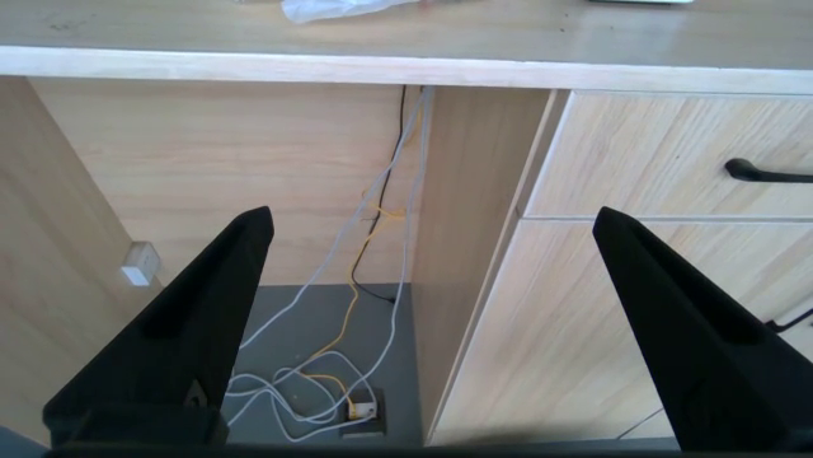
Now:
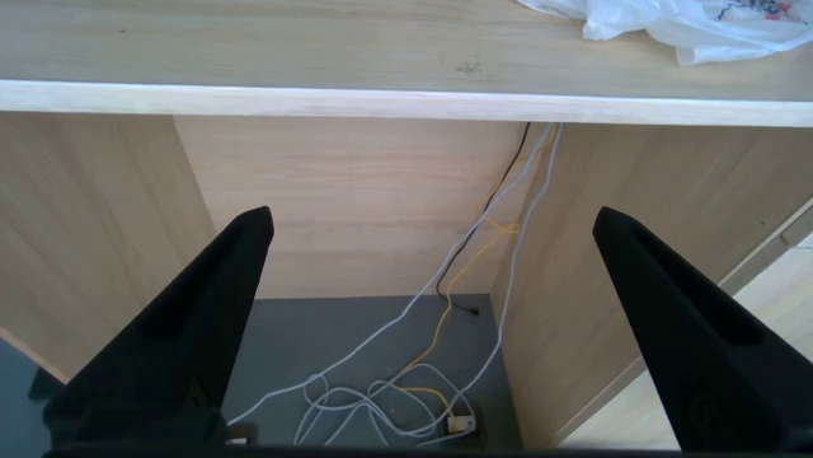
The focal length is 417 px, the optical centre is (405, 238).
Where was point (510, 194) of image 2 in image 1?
[403, 180]
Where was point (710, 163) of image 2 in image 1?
[487, 137]
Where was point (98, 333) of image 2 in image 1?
out of view
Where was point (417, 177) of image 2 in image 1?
[305, 163]
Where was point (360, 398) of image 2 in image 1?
[262, 385]
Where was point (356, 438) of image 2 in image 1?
[255, 423]
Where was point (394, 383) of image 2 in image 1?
[300, 370]
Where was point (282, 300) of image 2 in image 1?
hidden
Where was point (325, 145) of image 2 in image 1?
[205, 130]
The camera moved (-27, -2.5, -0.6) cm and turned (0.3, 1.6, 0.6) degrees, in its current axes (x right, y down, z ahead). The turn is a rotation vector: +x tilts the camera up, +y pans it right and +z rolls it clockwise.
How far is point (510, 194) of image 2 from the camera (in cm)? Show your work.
Same point in image 1: (403, 180)
Lens distortion: small
Without the rotation = (403, 180) rotated by (-0.3, -1.6, -0.6) degrees = (391, 182)
Parallax in x = 391 - 510 = -119 px
Pixels from centre = 391 - 405 = -14 px
Depth = (focal length × move right - pixels from centre × move ahead) / parallax = (417 × (-27) - (-14) × (-0.6)) / (-119) = (-11259 - 8.4) / (-119) = -11267.4 / (-119) = 94.7 cm
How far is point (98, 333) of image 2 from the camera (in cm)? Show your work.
Same point in image 1: out of view, so can't triangulate
Depth ≈ 58.0 cm
